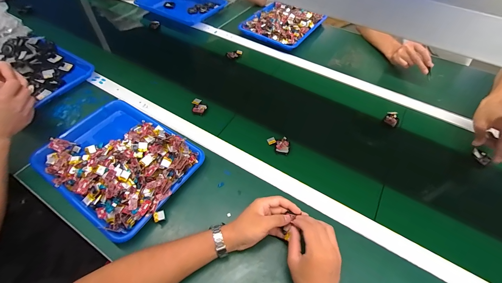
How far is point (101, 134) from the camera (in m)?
0.531
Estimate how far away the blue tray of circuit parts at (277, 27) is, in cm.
96.2
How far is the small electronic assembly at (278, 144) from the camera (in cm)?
61.5
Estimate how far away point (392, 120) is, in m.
0.672
